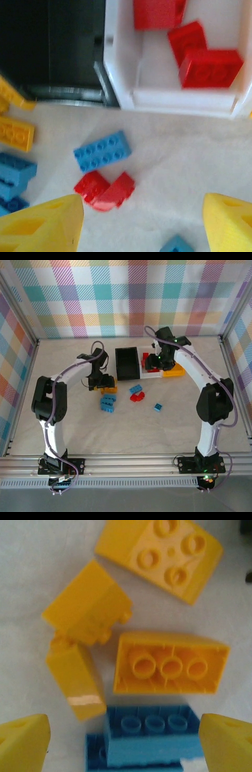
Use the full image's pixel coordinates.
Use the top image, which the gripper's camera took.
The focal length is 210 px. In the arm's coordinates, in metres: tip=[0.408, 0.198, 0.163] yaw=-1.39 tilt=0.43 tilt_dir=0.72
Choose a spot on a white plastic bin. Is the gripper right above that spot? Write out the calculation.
White plastic bin: pixel (183, 99)
Spot straight below the gripper: (171, 145)
Error right in the picture ~ 0.015 m
Error up in the picture ~ 0.050 m
Picture right, in the arm's axes = (cos(yaw), sin(yaw)) = (cos(-1.39), sin(-1.39)) = (0.180, -0.984)
Picture up, in the arm's axes = (-sin(yaw), cos(yaw)) = (0.984, 0.180)
Move = error right * picture right + error up * picture up = 0.015 * (0.180, -0.984) + 0.050 * (0.984, 0.180) = (0.052, -0.006) m
Goal = tip + move = (0.408, 0.198) + (0.052, -0.006) = (0.460, 0.192) m
Length of the move = sqrt(0.052**2 + (-0.006)**2) = 0.052 m
Lined up (within 0.02 m)? 0.052 >= 0.02, so no
